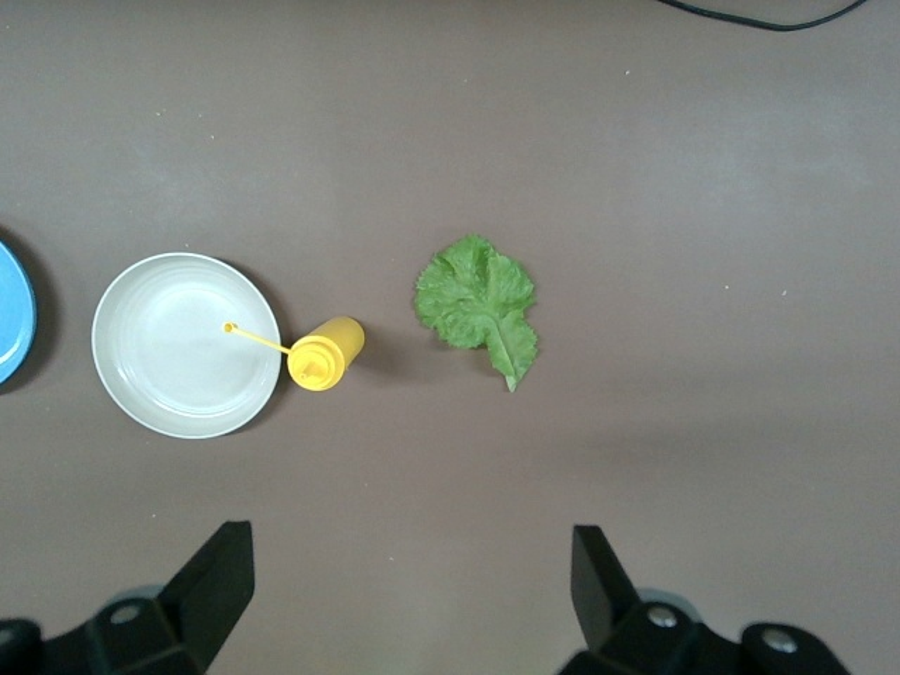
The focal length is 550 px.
how much left or right till im lined up with the lettuce leaf at pixel (473, 291) Answer: Probably 3.5 centimeters to the right.
Guess how far the lettuce leaf at pixel (473, 291) is from the lens. Answer: Around 56.9 centimeters.
In the gripper frame, where vertically is the lettuce leaf at pixel (473, 291) compared with the gripper's line of pointing? Answer: Target offset 6.2 centimeters up.
